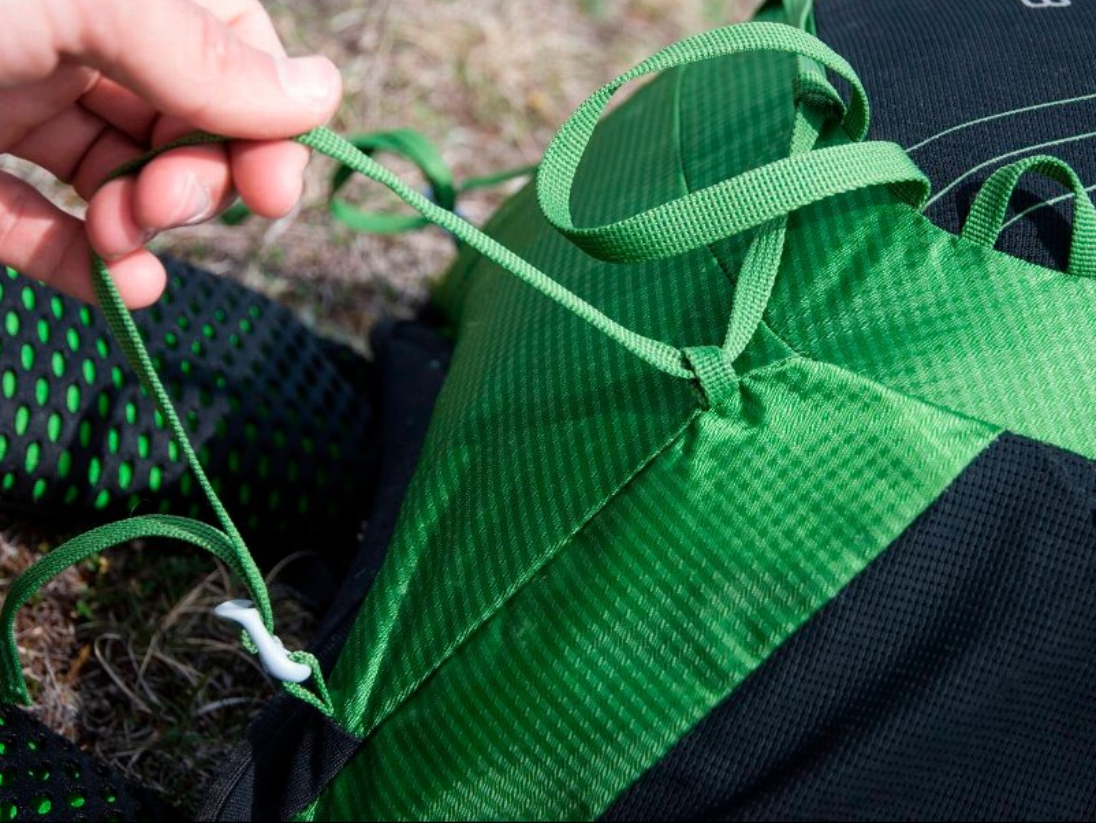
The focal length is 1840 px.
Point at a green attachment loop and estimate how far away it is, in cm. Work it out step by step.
Position in the image: (730, 193)
Opposite edges: (539, 200), (894, 144)
Size in the image = √((894 − 539)² + (200 − 144)²) = 359 px
Physical size ≈ 9.3 cm
Distance = focal length × physical size ÷ size in the image = 1840 × 9.3 ÷ 359 = 47.7 cm
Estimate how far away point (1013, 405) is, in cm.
46.8
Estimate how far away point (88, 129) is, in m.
0.52
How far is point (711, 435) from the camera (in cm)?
47.4
